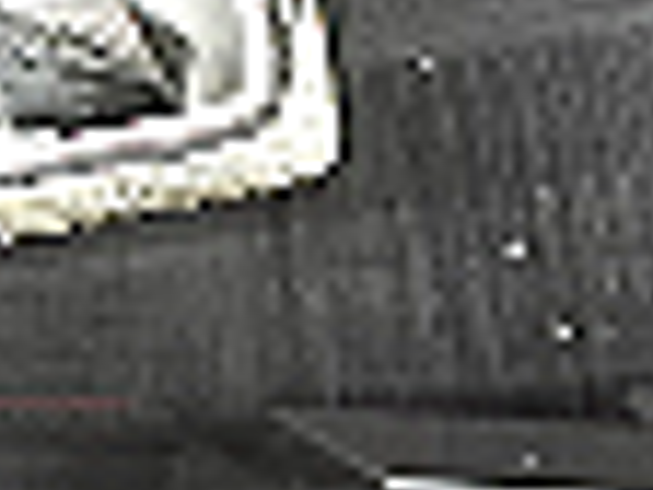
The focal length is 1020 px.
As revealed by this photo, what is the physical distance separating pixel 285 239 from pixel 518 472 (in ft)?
0.934

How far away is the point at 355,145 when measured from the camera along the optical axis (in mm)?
639

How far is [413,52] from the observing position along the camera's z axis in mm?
640

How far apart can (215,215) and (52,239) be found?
113mm

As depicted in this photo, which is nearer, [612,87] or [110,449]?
[110,449]

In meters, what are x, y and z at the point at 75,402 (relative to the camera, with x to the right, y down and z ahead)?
(-0.160, 0.103, 0.652)

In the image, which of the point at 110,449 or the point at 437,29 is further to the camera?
the point at 437,29

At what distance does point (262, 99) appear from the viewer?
0.473m

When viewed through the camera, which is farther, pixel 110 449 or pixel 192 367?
pixel 192 367

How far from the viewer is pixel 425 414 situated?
2.040 ft

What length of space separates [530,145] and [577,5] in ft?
0.283

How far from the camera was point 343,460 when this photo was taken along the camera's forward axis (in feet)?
1.288

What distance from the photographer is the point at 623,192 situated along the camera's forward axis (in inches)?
24.31

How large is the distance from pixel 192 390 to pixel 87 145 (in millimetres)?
211

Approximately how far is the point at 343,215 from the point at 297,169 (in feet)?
0.181

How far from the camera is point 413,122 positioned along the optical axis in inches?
25.06

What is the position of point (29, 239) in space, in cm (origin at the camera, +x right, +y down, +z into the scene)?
(-19.7, -0.2, 66.5)

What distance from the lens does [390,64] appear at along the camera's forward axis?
2.105 ft

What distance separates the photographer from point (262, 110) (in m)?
0.474

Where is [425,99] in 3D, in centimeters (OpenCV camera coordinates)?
(5.7, -8.8, 63.7)

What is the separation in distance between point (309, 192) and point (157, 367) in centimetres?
14.5
